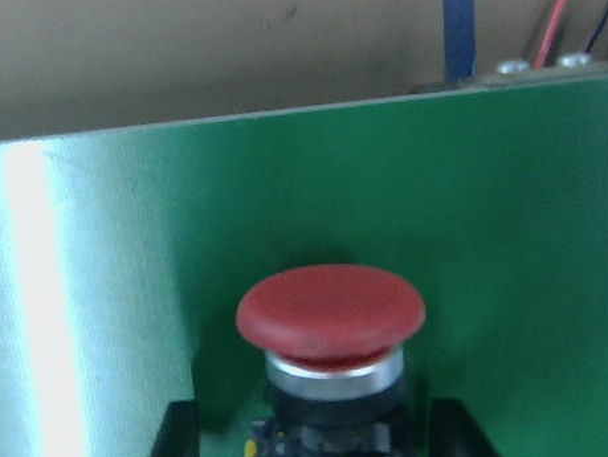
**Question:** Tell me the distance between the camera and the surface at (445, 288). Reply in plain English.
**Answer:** The z-distance from the camera to the surface at (445, 288) is 0.155 m.

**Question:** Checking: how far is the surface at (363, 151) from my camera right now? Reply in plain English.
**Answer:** The estimated depth of the surface at (363, 151) from the camera is 0.147 m.

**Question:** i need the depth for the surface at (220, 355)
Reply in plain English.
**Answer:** The surface at (220, 355) appears at a camera distance of 0.157 m.

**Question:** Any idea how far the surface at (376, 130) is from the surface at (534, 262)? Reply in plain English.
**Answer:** The actual distance between the surface at (376, 130) and the surface at (534, 262) is close to 0.051 m.

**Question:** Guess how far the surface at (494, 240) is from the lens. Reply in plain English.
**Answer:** Seen from the camera, the surface at (494, 240) lies at a depth of 0.153 m.

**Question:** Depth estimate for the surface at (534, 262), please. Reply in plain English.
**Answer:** Measured from the camera, the surface at (534, 262) is 0.154 m away.

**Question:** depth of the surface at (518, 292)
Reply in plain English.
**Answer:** Along the camera's viewing axis, the surface at (518, 292) is 0.156 m out.

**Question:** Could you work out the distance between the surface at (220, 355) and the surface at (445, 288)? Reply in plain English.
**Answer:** The surface at (220, 355) and the surface at (445, 288) sit about 0.059 m from each other.

